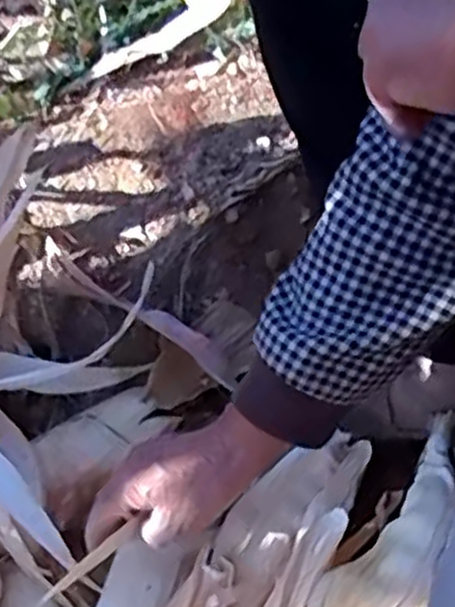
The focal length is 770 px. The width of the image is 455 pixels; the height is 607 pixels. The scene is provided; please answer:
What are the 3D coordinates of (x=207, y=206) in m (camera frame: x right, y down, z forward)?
(-0.018, -0.088, 0.714)

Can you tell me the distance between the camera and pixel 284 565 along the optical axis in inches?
21.85

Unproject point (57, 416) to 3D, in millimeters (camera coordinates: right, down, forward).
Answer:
(-144, 96, 654)

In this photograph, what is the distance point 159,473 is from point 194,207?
306mm

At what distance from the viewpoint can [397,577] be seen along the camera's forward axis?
0.489 meters

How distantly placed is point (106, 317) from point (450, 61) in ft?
1.627

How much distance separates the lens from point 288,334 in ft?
1.453

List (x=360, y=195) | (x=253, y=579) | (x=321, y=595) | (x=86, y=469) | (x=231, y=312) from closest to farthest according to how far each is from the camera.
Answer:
(x=360, y=195) → (x=321, y=595) → (x=253, y=579) → (x=86, y=469) → (x=231, y=312)

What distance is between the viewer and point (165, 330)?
26.55 inches

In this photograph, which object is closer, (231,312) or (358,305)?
(358,305)

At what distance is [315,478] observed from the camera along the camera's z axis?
1.881 feet

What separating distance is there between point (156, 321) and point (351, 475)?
8.68 inches

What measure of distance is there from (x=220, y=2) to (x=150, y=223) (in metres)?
0.289

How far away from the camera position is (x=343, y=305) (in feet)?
1.413

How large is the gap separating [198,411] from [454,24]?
0.471 meters

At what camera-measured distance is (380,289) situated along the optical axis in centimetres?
42.3

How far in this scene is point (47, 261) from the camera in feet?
2.252

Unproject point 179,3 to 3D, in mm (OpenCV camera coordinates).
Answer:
(-56, -353, 950)

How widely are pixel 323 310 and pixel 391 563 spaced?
0.618ft

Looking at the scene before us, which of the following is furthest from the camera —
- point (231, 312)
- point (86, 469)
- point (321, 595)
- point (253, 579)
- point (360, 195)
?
point (231, 312)

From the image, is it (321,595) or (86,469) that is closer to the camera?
(321,595)

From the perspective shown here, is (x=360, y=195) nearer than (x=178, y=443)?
Yes

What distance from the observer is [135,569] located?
1.877 ft
